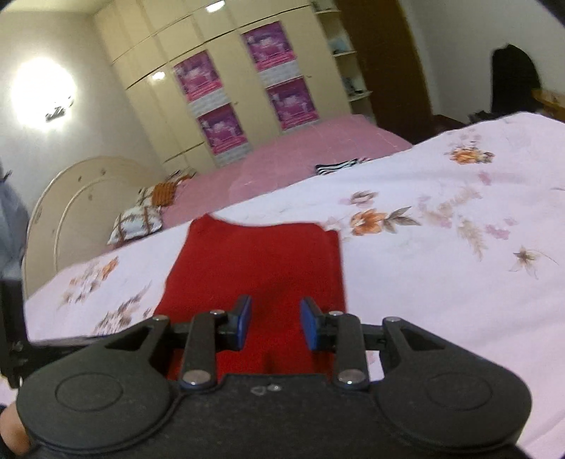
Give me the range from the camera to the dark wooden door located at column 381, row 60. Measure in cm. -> 227.2 cm.
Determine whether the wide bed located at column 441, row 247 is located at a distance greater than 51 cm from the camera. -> Nope.
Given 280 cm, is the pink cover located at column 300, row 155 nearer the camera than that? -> Yep.
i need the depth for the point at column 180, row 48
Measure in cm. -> 188.6 cm.
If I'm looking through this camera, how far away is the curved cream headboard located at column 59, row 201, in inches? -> 47.9 in.
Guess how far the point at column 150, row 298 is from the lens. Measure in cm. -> 39.7 cm.
